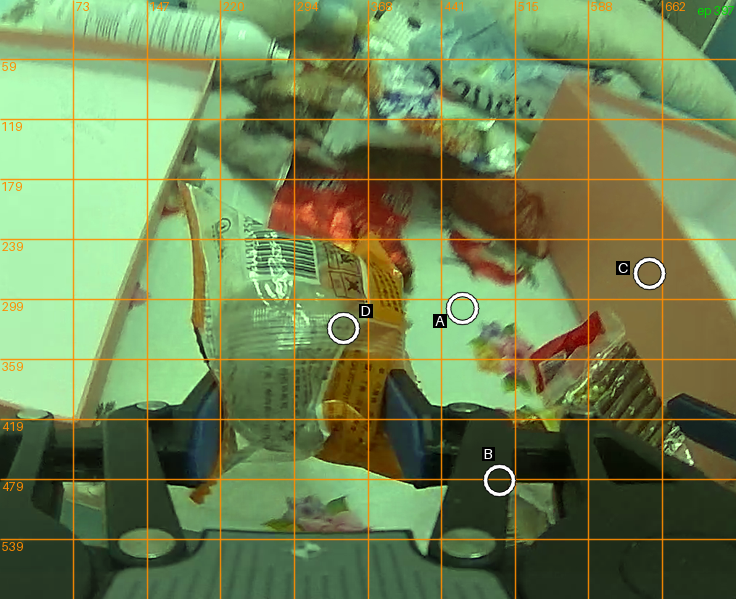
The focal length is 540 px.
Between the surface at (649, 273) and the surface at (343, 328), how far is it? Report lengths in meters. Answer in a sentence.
I'd say 0.269 m.

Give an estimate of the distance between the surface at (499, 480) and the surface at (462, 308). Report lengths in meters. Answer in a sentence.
It comes to 0.297 m.

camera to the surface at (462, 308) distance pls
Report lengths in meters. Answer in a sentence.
I'd estimate 0.374 m.

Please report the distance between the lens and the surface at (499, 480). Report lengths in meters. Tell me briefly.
0.081 m, roughly.

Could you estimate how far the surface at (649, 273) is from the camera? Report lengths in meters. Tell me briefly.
Estimated at 0.332 m.

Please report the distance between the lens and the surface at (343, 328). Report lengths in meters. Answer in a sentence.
The depth is 0.152 m.

